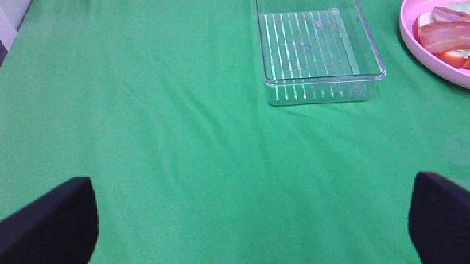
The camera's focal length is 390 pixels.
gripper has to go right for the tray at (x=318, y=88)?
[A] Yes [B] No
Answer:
A
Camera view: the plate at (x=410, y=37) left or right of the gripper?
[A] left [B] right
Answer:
B
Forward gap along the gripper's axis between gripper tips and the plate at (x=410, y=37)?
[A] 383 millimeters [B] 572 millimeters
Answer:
A
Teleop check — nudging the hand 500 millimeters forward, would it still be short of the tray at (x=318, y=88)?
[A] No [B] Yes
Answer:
A
